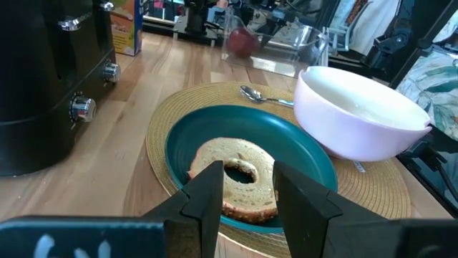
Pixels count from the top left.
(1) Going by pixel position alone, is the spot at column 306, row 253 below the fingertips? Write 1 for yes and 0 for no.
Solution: 1
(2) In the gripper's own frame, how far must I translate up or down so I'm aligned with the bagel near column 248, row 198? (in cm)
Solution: down: 8.1
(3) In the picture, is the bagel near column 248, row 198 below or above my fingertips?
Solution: below
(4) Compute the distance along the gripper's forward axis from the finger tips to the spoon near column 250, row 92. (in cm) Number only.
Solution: 34.5
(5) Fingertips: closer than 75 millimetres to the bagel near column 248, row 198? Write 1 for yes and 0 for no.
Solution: 0
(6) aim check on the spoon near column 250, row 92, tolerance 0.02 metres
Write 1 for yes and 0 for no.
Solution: 0
